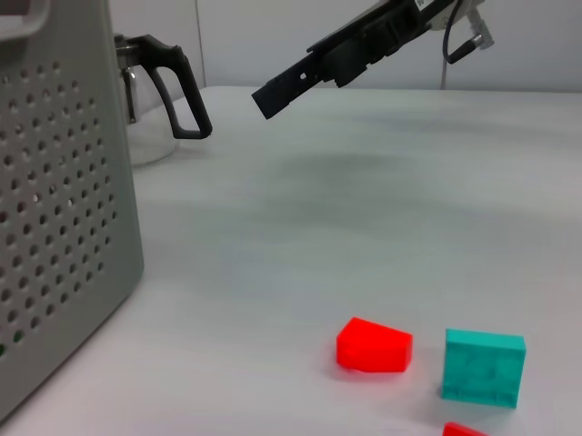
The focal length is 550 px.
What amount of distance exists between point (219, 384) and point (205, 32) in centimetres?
76.4

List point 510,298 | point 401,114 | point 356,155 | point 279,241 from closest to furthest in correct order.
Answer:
point 510,298 → point 279,241 → point 356,155 → point 401,114

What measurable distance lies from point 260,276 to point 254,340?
6.6 centimetres

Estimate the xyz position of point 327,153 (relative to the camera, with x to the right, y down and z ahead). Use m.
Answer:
(0.044, -0.070, 0.569)

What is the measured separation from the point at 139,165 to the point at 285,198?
18.1 cm

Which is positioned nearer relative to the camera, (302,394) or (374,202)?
(302,394)

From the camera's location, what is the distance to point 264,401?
25.3cm

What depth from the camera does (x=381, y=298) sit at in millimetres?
324

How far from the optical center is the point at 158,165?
0.563m

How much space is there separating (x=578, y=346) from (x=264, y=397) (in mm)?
158

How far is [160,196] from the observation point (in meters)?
0.485

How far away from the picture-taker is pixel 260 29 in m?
0.879

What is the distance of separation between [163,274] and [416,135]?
1.176 feet

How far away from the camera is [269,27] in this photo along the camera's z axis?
0.872 meters

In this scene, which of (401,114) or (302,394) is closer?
(302,394)

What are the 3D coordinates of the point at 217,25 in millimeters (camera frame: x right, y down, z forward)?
(-109, -317, 900)

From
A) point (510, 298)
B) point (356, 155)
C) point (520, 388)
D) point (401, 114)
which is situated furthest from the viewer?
point (401, 114)

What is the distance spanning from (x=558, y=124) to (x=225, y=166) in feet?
1.221

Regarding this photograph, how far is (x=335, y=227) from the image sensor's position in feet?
1.353

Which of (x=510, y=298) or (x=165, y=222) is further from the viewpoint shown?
(x=165, y=222)

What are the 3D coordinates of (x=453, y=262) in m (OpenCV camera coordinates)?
(0.108, 0.026, 0.358)

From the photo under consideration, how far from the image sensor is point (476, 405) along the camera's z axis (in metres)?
0.245

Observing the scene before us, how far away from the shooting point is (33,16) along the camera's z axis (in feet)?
0.740
